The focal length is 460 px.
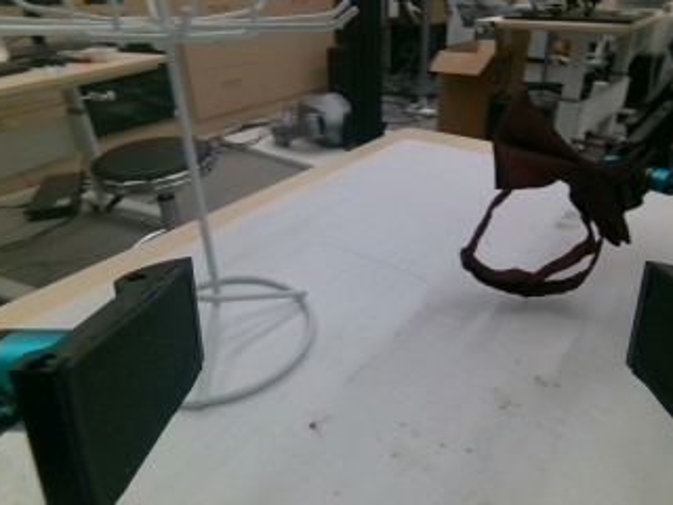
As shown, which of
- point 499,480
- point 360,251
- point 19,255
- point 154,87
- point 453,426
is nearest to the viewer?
point 499,480

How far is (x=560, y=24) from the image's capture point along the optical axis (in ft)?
5.424

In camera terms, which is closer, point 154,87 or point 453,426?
point 453,426

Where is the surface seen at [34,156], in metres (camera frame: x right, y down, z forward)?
(-1.073, -0.342, 1.699)

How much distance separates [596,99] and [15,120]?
7.800 ft

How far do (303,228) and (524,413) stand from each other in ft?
0.933

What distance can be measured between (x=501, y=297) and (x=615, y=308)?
3.42 inches

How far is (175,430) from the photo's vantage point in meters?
0.272

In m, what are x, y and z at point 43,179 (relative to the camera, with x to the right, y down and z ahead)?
(-1.383, -0.343, 2.251)

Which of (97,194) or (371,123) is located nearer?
(371,123)

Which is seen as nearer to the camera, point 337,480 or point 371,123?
point 337,480

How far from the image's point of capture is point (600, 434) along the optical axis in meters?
0.248

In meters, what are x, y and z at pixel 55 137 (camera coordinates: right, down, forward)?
(-1.025, -0.421, 1.741)

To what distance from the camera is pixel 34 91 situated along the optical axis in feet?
4.104

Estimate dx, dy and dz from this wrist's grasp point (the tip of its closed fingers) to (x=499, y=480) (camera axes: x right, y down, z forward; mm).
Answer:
(67, 111, 118)

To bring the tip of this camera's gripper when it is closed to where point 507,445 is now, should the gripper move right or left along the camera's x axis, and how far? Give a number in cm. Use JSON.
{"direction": "right", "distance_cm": 7.8}

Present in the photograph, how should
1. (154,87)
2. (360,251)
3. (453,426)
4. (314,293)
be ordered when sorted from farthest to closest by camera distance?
(154,87) > (360,251) > (314,293) > (453,426)

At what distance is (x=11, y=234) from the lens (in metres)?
1.912

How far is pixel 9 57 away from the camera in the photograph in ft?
4.849

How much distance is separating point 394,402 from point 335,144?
226.5cm

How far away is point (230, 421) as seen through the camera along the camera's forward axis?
0.275 meters

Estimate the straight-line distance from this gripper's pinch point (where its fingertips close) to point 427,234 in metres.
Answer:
0.349

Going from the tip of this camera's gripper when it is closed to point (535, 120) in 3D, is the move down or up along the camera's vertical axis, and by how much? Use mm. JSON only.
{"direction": "up", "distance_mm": 81}

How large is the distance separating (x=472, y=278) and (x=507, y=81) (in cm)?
224.3

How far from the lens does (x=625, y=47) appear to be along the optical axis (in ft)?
7.290

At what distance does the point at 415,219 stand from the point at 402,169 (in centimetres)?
14.2

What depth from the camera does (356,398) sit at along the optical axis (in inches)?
11.14
